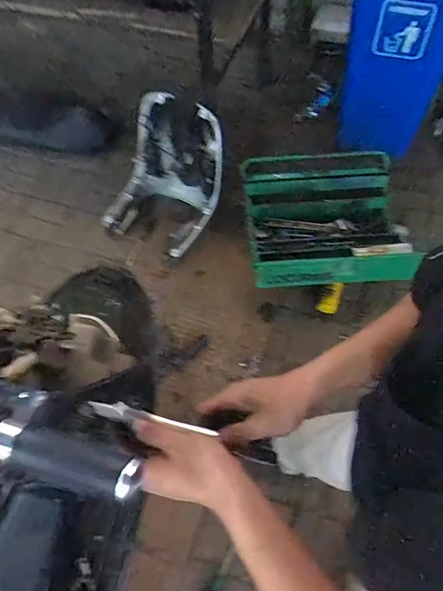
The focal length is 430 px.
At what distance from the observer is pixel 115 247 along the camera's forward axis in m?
1.784

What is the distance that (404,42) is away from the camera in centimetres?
152.7

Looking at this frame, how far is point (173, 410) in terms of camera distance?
137.1 centimetres

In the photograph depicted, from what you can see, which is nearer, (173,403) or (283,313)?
(173,403)

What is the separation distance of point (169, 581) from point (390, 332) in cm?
105.6

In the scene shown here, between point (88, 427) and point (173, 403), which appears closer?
point (88, 427)

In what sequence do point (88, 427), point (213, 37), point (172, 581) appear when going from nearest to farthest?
point (88, 427), point (172, 581), point (213, 37)

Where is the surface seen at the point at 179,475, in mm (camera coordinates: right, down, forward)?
(-34, 146, 350)

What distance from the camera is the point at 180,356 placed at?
150.2cm

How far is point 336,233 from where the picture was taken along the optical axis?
1593 mm

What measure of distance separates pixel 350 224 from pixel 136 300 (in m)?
0.952

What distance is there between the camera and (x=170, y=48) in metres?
1.943

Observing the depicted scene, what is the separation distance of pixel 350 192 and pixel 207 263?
61.9cm

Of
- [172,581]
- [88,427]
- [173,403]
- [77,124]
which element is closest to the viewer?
[88,427]

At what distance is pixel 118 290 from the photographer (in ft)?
3.576

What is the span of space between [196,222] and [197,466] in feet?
4.685

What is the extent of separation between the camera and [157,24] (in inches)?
63.02

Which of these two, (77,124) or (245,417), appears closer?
(245,417)

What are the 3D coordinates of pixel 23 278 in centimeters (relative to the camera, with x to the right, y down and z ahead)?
(-81.3, -7.0, 177.0)

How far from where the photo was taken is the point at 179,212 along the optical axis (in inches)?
70.86

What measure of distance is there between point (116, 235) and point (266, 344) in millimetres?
763

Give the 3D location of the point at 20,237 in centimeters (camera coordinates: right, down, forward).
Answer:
(-81.7, -23.7, 175.1)

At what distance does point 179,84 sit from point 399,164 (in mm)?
1177
